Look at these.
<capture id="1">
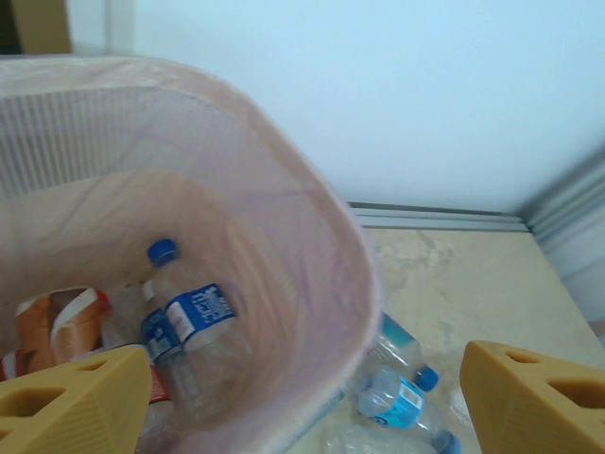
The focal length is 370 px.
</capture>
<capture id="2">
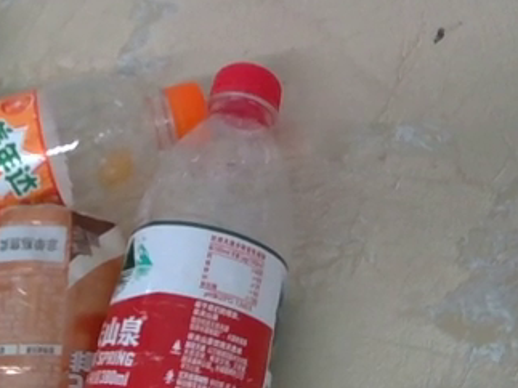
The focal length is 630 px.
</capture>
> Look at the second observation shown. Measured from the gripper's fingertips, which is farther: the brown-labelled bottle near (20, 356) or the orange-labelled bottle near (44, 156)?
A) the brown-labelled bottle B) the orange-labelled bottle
B) the orange-labelled bottle
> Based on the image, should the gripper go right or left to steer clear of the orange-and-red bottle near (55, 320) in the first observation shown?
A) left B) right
B) right
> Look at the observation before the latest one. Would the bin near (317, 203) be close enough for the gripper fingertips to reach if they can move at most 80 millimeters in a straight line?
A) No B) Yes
A) No
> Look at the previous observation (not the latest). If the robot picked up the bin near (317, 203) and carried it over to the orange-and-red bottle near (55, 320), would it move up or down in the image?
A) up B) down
B) down
